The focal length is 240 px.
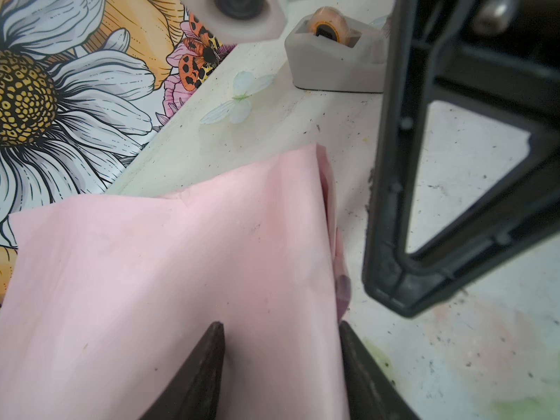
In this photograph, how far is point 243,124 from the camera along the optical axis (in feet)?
0.96

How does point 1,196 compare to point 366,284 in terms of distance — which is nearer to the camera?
point 366,284

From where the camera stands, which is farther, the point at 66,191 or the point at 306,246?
the point at 66,191

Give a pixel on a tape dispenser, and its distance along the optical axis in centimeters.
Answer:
(334, 54), 22.3 centimeters

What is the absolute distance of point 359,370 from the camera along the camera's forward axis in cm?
7.1

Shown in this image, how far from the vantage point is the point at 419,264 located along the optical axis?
0.07 metres

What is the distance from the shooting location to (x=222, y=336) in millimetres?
92

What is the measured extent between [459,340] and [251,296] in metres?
0.11

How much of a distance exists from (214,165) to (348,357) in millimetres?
241

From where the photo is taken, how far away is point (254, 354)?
0.286 ft

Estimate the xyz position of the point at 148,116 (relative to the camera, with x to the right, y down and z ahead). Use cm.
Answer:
(-22.0, -14.8, 39.2)

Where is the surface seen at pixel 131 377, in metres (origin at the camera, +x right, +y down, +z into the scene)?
(-0.061, 0.065, 0.100)

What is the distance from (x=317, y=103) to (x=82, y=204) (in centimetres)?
22.4

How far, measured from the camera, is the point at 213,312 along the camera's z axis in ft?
0.34

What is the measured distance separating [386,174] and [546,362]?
0.429ft

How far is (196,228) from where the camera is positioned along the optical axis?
127 mm

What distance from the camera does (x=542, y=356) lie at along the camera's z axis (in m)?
0.11
